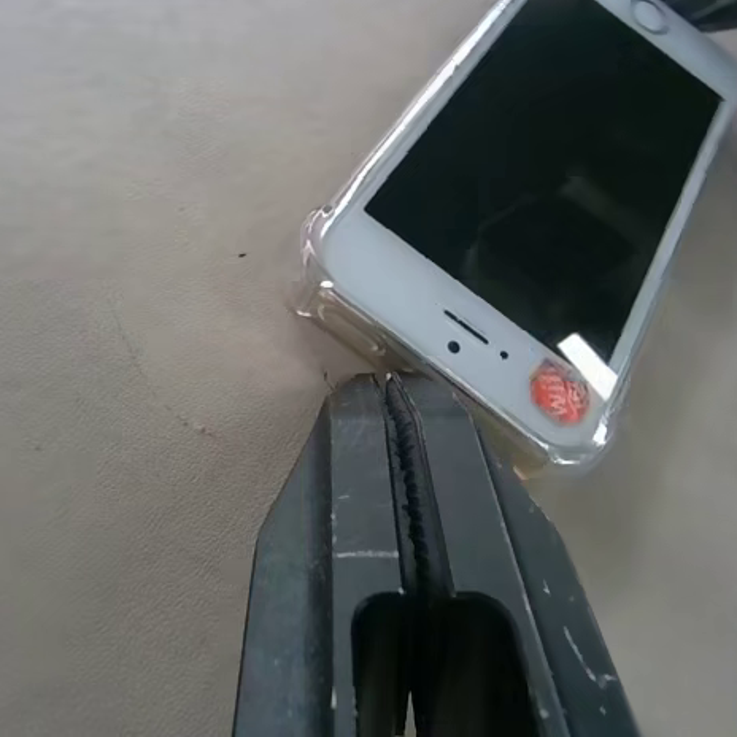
The range from the camera to the small red sticker is eleven centimetres.
The physical width of the small red sticker comes out to one centimetre.
